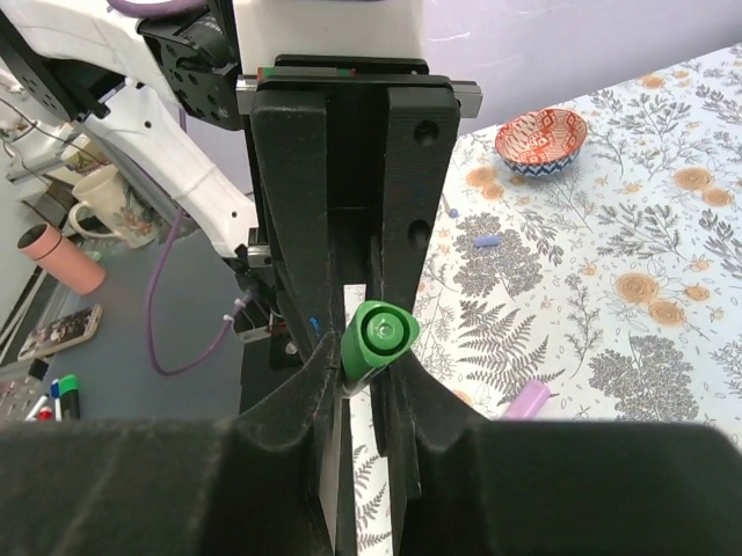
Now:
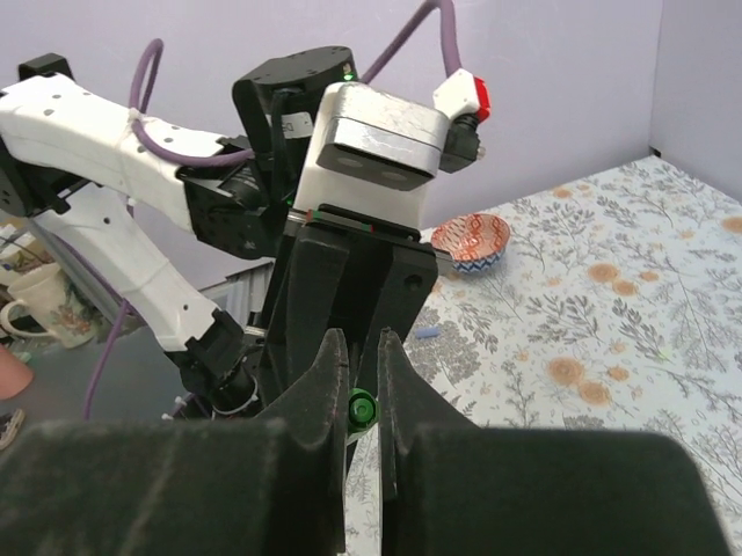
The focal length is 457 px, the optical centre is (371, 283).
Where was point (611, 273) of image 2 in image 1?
[703, 180]
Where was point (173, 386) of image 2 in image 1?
[232, 288]
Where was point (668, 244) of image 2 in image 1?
out of view
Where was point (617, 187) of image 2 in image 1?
[724, 73]
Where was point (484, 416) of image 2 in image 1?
[542, 331]
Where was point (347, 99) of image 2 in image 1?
moved
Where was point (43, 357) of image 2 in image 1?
[112, 256]
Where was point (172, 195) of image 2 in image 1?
moved
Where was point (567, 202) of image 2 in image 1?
[658, 93]
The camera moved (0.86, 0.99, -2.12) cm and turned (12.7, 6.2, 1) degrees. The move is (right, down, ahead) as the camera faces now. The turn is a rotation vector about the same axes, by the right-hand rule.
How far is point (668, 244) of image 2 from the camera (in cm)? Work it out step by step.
In image 1: out of view, so can't triangulate
Estimated depth ≈ 63.5 cm
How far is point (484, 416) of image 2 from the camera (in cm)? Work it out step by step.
In image 1: (542, 331)
Lens distortion: small
Corrected for the turn = (542, 331) rotated by (-12.7, -6.2, -1) degrees = (496, 431)
Disparity in y = 431 − 416 = 15 px
Pixels from centre = 431 − 283 = 148 px
Depth = (focal length × move down − pixels from centre × move ahead) ÷ disparity = (457 × 0.99 − 148 × (-2.12)) ÷ 15 = (452.43 − (-313.76)) ÷ 15 = 766.19 ÷ 15 = 51.1 cm
